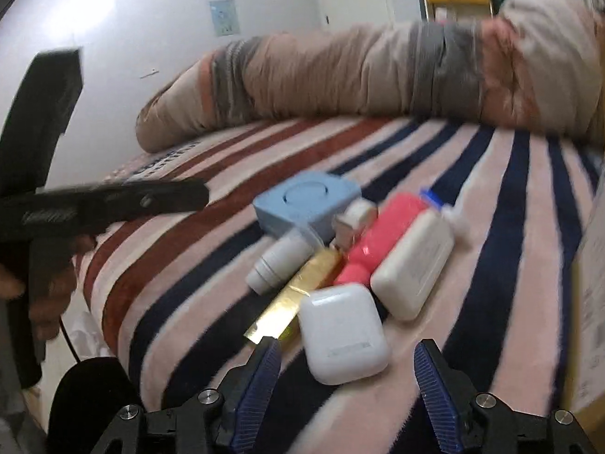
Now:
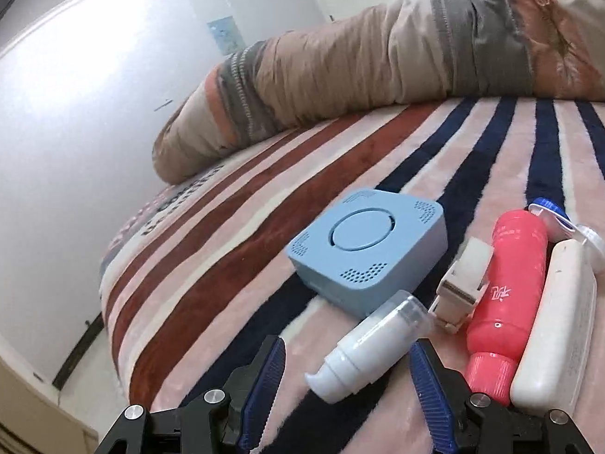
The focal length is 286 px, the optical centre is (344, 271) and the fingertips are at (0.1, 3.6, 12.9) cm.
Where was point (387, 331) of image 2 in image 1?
[291, 246]
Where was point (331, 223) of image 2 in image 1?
[285, 188]
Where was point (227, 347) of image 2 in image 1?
[198, 262]
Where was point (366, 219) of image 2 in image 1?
[310, 188]
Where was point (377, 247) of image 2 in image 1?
[313, 204]
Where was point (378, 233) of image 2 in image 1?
[316, 197]
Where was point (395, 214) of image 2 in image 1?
[328, 186]
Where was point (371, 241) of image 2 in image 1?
[310, 201]
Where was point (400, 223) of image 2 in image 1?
[330, 192]
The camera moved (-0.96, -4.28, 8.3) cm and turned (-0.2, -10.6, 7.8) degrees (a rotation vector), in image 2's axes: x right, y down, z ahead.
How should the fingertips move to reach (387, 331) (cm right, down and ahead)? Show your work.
In image 1: (291, 246)
Lens distortion: small
Corrected for the turn = (291, 246) rotated by (0.2, 10.6, -7.8) degrees = (341, 249)
Disparity in y = 249 − 331 = -82 px
Pixels from centre = 249 − 271 = -22 px
Depth = (focal length × move down − pixels from centre × move ahead) ÷ disparity = (286 × (-4.28) − (-22) × 8.3) ÷ (-82) = (-1224.08 − (-182.6)) ÷ (-82) = -1041.48 ÷ (-82) = 12.7 cm
Right of the camera = (x − centre x) × depth ÷ focal length = (387 − 344) × 12.7 ÷ 286 = 1.9 cm
Down from the camera = (y − centre y) × depth ÷ focal length = (331 − 271) × 12.7 ÷ 286 = 2.7 cm
Offset = (right, down, depth) − fingertips = (1.9, 2.7, 12.7) − (0.1, 3.6, 12.9) = (1.8, -0.9, -0.2) cm
If I closed now, would that point be between the fingertips? yes
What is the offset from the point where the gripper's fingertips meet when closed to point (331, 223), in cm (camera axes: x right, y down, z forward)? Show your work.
In image 1: (285, 188)
Lens distortion: too large to triangulate
Depth ≈ 18.3 cm
Right of the camera = (x − centre x) × depth ÷ focal length = (331 − 344) × 18.3 ÷ 286 = -0.8 cm
Down from the camera = (y − centre y) × depth ÷ focal length = (223 − 271) × 18.3 ÷ 286 = -3.1 cm
Offset = (right, down, depth) − fingertips = (-0.8, -3.1, 18.3) − (0.1, 3.6, 12.9) = (-0.9, -6.7, 5.4) cm
If I closed now, would that point be between the fingertips? no
